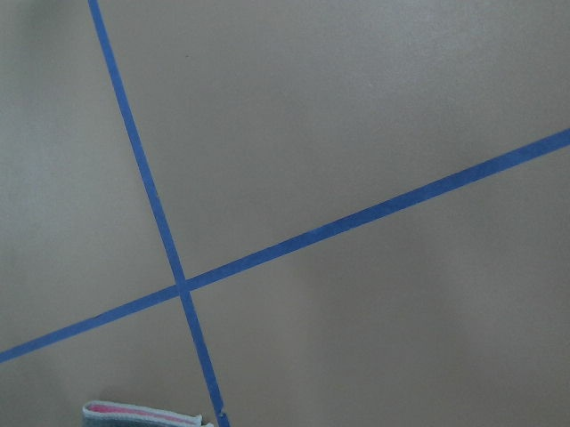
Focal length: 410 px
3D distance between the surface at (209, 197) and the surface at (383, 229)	14.5 cm
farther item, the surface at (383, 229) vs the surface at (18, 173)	the surface at (18, 173)
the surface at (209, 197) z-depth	34.5 cm
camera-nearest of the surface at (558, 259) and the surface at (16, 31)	the surface at (558, 259)
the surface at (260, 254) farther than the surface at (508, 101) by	5.1 cm
